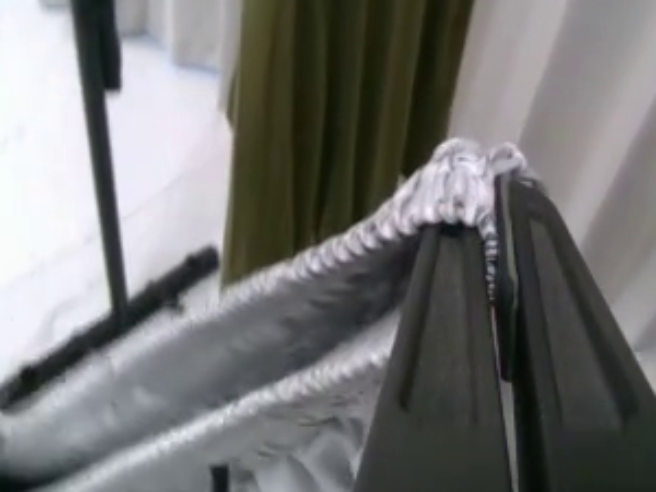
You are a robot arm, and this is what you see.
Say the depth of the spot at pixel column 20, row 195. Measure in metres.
1.330 m.

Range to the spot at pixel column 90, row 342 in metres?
1.113 m.

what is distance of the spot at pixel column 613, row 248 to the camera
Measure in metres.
1.196 m.

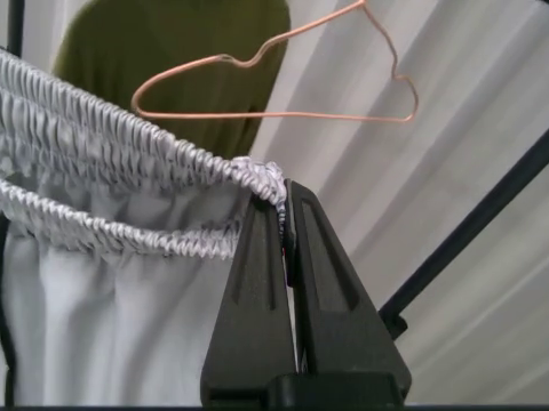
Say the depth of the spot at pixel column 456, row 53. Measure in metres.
0.860 m.

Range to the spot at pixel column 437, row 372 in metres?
1.207 m.

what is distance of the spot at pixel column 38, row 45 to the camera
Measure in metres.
1.250 m.

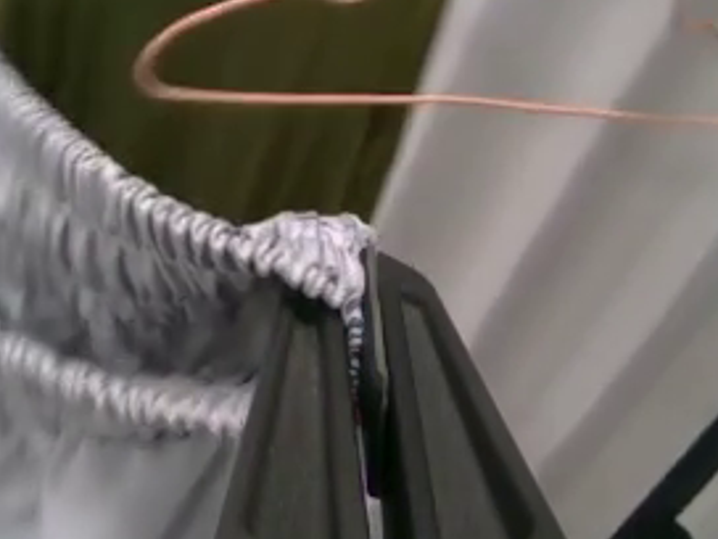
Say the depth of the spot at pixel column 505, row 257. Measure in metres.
1.143 m.

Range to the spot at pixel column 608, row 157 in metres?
1.060 m.

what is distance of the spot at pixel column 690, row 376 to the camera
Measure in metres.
1.128 m.

